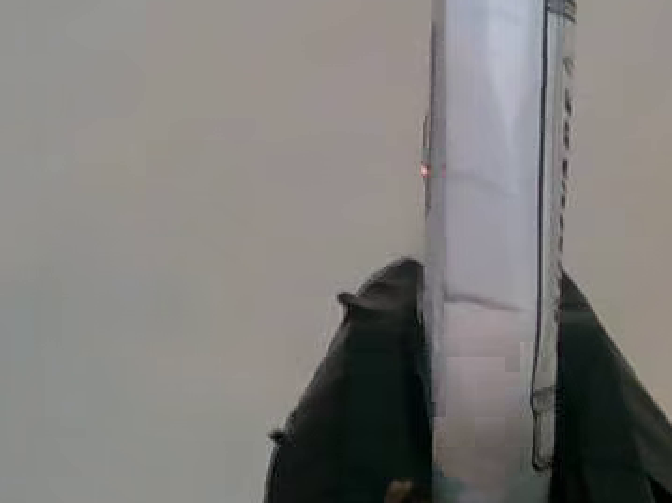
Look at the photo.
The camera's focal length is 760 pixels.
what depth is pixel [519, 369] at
6.3 cm
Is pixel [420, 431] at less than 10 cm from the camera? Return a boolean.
true
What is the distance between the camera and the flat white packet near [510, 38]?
6.3 cm
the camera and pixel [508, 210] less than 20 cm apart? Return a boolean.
true
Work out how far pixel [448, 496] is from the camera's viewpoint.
6.5 cm
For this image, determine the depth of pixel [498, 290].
6.3 cm
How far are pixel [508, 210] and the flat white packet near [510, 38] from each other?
1.5 cm
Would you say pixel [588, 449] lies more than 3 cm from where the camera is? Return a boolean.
true
